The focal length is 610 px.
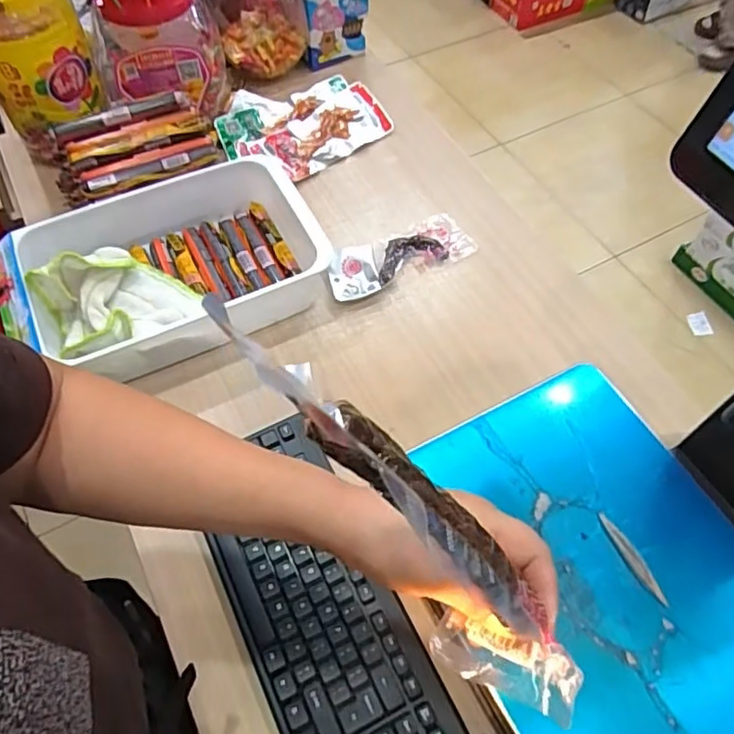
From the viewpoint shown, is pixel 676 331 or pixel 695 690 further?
pixel 676 331

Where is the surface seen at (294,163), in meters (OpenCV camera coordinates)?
(-0.103, -0.290, 0.867)

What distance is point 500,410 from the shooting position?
57.4cm

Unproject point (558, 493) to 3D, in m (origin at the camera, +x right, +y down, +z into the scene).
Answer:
(0.168, 0.111, 0.538)

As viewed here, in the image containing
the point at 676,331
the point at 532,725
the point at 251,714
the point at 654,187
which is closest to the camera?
the point at 532,725

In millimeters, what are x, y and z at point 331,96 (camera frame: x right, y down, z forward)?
(-53, -400, 902)

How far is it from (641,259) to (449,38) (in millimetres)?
1325

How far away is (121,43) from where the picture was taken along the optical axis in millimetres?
837

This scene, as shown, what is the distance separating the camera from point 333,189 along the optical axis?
0.864 m

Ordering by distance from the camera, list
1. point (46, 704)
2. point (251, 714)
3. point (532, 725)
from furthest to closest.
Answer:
point (251, 714) > point (532, 725) > point (46, 704)

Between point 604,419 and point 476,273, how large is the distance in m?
0.279

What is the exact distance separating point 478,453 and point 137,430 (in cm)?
31.0

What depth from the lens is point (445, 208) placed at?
833 mm

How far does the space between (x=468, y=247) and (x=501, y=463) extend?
346mm

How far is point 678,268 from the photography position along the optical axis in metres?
1.931

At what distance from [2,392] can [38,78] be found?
0.620 metres

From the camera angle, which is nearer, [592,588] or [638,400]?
[592,588]

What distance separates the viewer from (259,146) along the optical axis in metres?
0.873

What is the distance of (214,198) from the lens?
773mm

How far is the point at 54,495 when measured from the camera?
380 millimetres

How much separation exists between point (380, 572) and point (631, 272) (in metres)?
1.858

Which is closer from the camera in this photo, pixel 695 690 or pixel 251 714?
pixel 695 690

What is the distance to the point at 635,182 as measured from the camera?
2.165 metres
